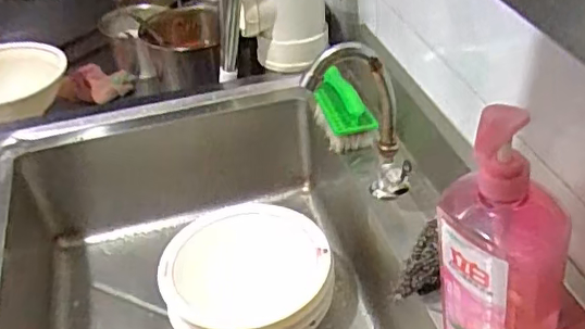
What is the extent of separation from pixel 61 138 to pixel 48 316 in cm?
24.4

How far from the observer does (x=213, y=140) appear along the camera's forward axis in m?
0.966

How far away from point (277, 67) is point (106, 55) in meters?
0.392

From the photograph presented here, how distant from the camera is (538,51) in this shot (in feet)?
1.962

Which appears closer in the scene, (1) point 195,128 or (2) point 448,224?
(2) point 448,224

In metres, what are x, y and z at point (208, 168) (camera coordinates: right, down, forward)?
(-0.127, 0.008, 0.983)

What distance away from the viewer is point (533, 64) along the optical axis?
2.003ft

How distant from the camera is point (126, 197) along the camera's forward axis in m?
0.969

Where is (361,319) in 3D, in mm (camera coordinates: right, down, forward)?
(93, 207, 814)

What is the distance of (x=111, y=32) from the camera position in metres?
1.178

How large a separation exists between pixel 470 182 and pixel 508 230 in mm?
53

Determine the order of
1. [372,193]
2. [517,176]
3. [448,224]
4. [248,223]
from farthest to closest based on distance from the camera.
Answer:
[248,223], [372,193], [448,224], [517,176]

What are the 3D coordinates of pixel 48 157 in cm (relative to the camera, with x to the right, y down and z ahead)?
(-33.9, -0.7, 91.5)

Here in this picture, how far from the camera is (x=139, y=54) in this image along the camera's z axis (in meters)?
1.160

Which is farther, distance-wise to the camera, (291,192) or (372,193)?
(291,192)

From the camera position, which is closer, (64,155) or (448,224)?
(448,224)

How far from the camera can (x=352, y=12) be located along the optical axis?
1084 mm

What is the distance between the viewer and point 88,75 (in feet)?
3.830

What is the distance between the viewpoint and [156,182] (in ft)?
3.172

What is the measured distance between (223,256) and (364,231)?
191 millimetres

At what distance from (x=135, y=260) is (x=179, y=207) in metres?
0.104

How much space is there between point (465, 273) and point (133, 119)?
0.602 meters

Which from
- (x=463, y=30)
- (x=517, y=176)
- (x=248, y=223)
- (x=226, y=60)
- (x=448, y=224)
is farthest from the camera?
(x=226, y=60)
